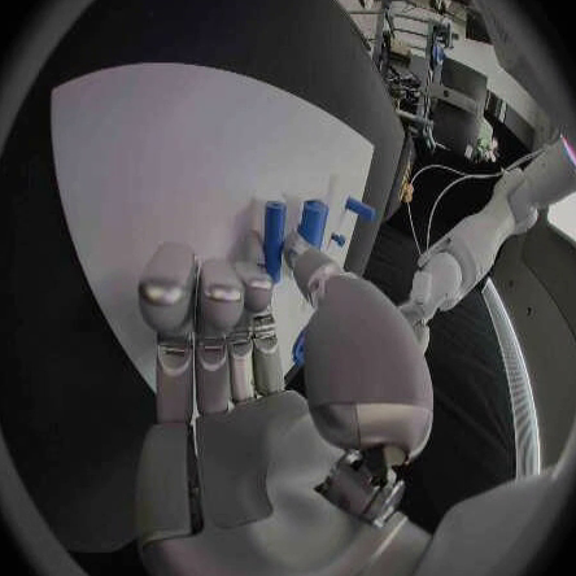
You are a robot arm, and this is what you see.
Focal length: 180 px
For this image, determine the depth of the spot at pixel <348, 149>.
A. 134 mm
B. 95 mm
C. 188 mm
C
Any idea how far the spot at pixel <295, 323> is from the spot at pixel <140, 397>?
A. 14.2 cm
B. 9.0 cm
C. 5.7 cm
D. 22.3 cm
D
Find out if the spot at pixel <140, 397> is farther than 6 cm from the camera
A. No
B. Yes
B
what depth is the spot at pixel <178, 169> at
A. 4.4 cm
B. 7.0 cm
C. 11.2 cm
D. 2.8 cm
B
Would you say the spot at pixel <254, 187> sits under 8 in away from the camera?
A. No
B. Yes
B
